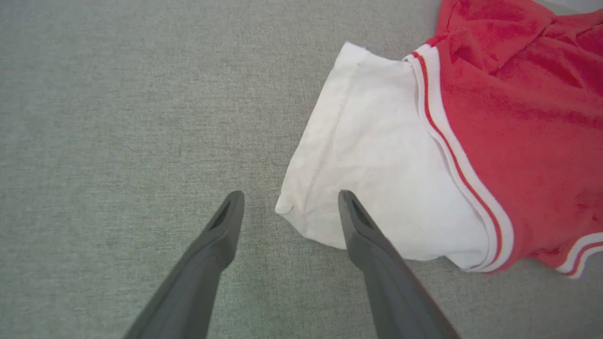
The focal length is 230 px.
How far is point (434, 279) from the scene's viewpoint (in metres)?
0.137

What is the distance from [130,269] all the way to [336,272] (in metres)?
0.105

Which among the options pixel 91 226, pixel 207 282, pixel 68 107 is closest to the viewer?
pixel 207 282

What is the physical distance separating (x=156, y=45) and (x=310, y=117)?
0.406ft

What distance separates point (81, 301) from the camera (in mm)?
106

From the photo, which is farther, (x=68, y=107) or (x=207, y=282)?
(x=68, y=107)

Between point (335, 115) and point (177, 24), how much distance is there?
0.142 meters

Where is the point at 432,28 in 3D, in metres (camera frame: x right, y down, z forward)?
(0.127, -0.130, 0.219)

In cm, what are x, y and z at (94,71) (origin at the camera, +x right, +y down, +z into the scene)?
(-13.6, -6.1, 14.8)

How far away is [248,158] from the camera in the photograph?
0.449 ft

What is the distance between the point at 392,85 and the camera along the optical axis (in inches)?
6.27

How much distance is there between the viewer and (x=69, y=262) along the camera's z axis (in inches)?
4.31

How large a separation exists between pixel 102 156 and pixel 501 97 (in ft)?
0.867

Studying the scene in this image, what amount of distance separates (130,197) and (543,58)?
328 millimetres

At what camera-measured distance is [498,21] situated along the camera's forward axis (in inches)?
7.63

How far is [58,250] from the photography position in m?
0.110

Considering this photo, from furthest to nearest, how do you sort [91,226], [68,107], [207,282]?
1. [68,107]
2. [91,226]
3. [207,282]

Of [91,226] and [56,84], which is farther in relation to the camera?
[56,84]

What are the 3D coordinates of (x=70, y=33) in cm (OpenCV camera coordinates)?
(-17.1, -9.7, 16.3)

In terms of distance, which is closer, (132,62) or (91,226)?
(91,226)

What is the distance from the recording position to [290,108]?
15.3cm

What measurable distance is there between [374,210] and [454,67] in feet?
0.404

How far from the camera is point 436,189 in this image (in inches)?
5.49
